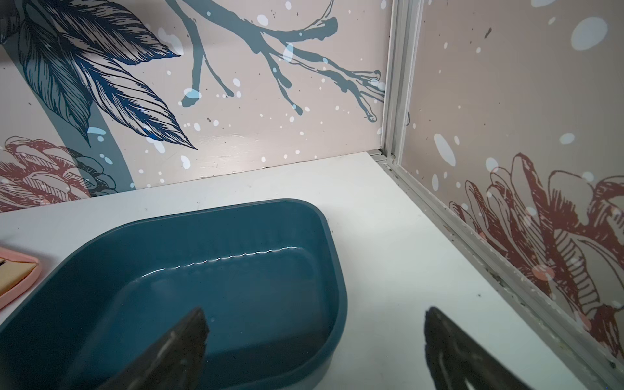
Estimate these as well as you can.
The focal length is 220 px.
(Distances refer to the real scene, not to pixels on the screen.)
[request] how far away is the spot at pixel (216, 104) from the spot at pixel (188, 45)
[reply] 0.097 metres
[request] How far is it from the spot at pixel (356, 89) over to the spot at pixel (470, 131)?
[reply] 0.236 metres
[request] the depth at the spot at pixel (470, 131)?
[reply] 0.318 metres
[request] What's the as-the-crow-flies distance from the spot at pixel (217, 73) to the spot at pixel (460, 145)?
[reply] 0.436 metres
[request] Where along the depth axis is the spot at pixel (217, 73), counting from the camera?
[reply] 0.409 metres
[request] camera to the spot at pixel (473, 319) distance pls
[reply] 0.195 metres
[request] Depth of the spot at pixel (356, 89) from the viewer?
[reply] 0.467 metres
